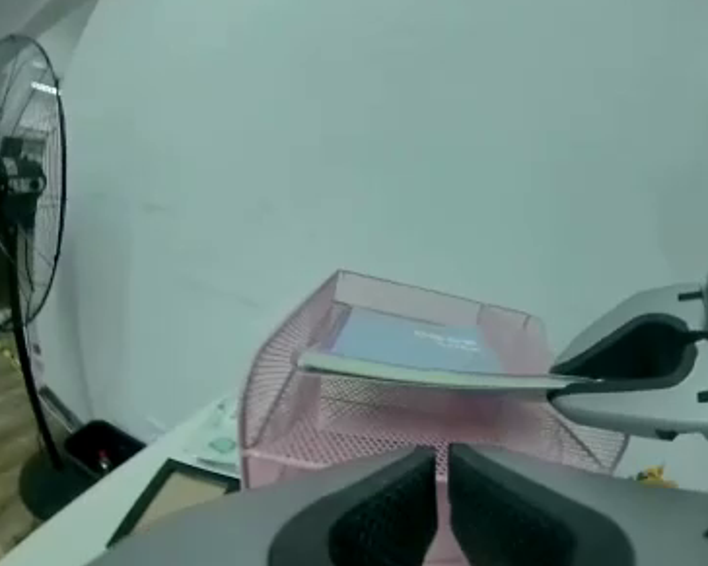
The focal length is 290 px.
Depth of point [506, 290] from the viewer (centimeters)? 47cm
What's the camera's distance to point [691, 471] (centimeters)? 27cm
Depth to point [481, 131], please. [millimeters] 459mm
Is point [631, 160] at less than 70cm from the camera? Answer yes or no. yes
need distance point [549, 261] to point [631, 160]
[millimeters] 263mm
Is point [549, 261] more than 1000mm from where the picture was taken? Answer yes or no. no
